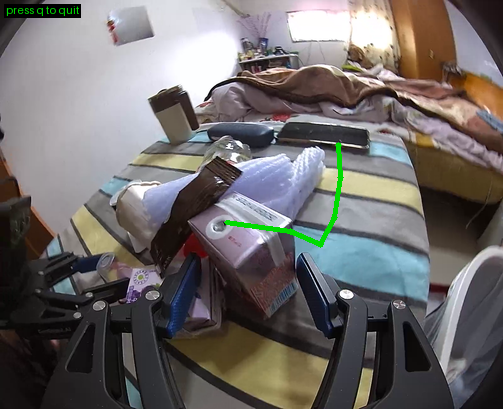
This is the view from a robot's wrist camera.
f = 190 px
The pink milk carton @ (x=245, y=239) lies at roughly 87 mm from the camera.
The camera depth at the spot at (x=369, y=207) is 167 mm.
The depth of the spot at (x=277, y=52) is 1917 mm.
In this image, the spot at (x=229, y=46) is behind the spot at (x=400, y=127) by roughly 1314 mm.
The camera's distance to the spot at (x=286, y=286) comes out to 112 mm.
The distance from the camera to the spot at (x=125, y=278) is 142 mm.
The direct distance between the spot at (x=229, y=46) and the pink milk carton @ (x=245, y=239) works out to 2711 mm.
